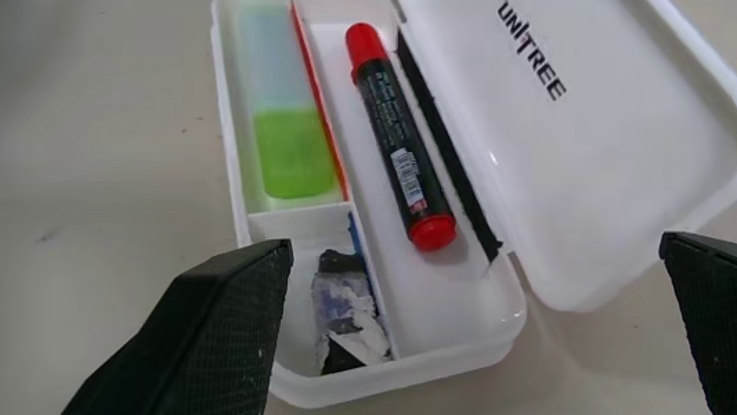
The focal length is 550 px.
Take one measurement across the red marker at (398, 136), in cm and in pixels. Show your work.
Physical span ~ 1.6 cm
Edges: (378, 144), (417, 129)
Span in pixels = sqrt((417 - 378)**2 + (144 - 129)**2) = 42 px
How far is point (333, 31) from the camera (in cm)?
27.2
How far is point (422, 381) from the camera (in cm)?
16.2
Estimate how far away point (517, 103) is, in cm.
20.0
